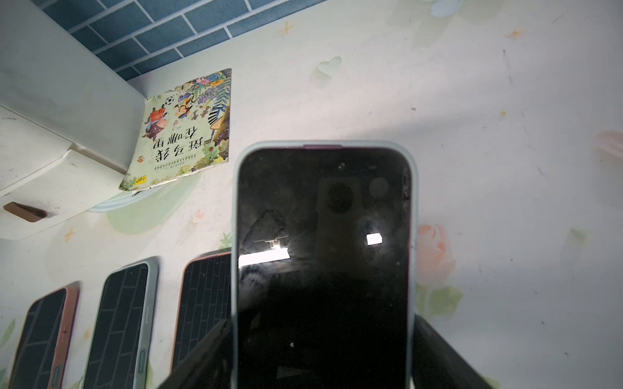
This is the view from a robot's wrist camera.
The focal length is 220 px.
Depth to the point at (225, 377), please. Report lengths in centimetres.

Looks like 8.3 centimetres.

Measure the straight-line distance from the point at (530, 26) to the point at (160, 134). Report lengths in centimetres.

roughly 51.4 centimetres

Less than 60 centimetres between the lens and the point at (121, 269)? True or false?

true

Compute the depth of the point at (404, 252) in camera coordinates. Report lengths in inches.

I'd estimate 3.1 inches.

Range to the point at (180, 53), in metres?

It's roughly 0.470 metres from the lens.

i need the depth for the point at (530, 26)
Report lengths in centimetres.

23.7 centimetres, roughly.

